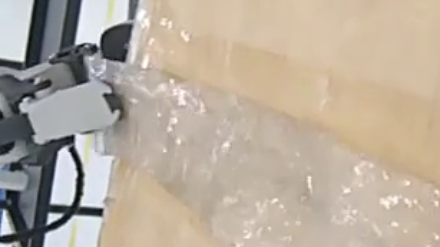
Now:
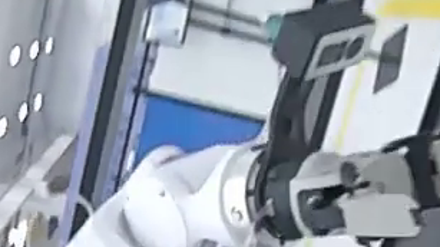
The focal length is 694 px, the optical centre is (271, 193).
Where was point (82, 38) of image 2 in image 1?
out of view
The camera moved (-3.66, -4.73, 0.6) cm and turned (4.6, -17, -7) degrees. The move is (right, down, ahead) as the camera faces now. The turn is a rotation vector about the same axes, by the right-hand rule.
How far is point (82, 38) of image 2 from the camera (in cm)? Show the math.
Same point in image 1: out of view, so can't triangulate
Estimated depth ≈ 613.6 cm
